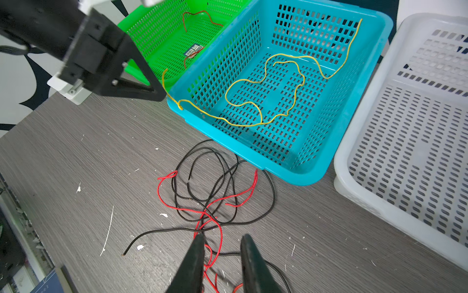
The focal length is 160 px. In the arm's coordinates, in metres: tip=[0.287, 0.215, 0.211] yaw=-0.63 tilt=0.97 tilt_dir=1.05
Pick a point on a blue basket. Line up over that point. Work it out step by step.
Blue basket: pixel (291, 147)
Going straight down, the gripper lands at: (244, 243)
Error right in the image ≈ 0.097 m
Error up in the image ≈ 0.151 m
Image right, in the arm's axes = (cos(yaw), sin(yaw)) = (cos(-0.63), sin(-0.63)) = (0.808, -0.589)
Image up, in the arm's axes = (-sin(yaw), cos(yaw)) = (0.589, 0.808)
Move = error right × image right + error up × image up = 0.097 × (0.808, -0.589) + 0.151 × (0.589, 0.808) = (0.167, 0.065) m
Target = tip + move = (0.287, 0.215) + (0.167, 0.065) = (0.454, 0.280) m
Distance to move = √(0.167² + 0.065²) = 0.179 m
Lined up before moving (within 0.02 m)? 0.179 ≥ 0.02, so no
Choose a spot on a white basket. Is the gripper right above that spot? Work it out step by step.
White basket: pixel (402, 155)
Going straight down, the gripper lands at: (244, 243)
Error right in the image ≈ 0.278 m
Error up in the image ≈ 0.127 m
Image right, in the arm's axes = (cos(yaw), sin(yaw)) = (cos(-0.63), sin(-0.63)) = (0.808, -0.589)
Image up, in the arm's axes = (-sin(yaw), cos(yaw)) = (0.589, 0.808)
Move = error right × image right + error up × image up = 0.278 × (0.808, -0.589) + 0.127 × (0.589, 0.808) = (0.299, -0.061) m
Target = tip + move = (0.287, 0.215) + (0.299, -0.061) = (0.586, 0.154) m
Distance to move = √(0.299² + (-0.061)²) = 0.305 m
Lined up (within 0.02 m)? 0.305 ≥ 0.02, so no
